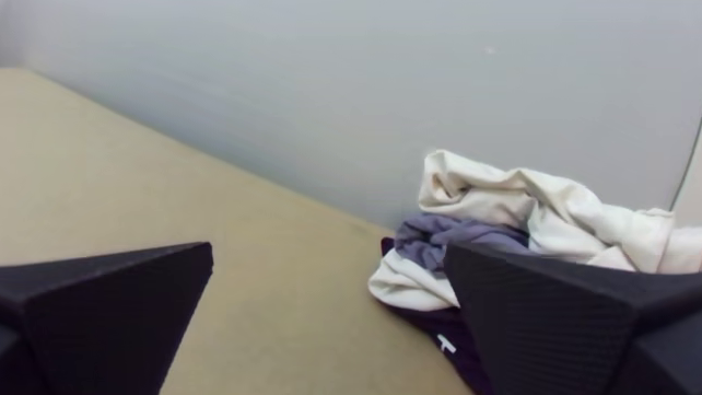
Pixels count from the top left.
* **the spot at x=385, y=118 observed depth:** 584 millimeters
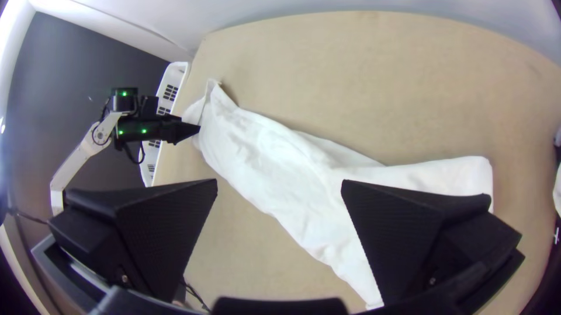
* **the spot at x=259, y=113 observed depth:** 374 millimeters
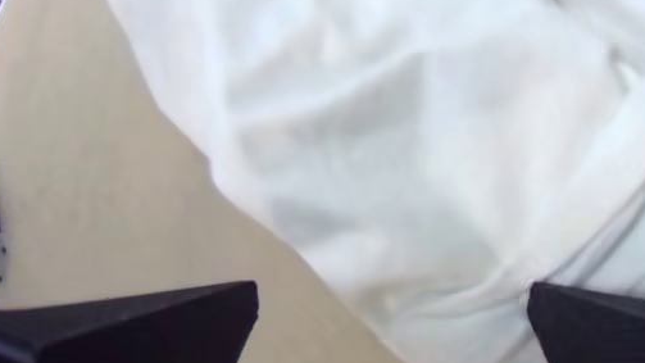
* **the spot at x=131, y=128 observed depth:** 274 millimeters
